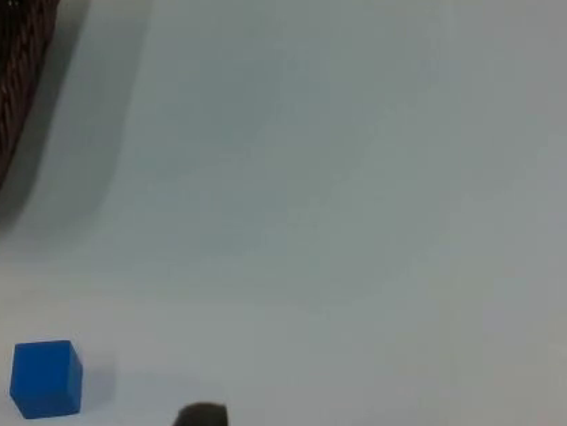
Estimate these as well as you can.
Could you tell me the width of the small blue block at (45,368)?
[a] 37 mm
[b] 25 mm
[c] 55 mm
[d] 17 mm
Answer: a
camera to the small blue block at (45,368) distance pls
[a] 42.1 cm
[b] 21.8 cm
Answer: a
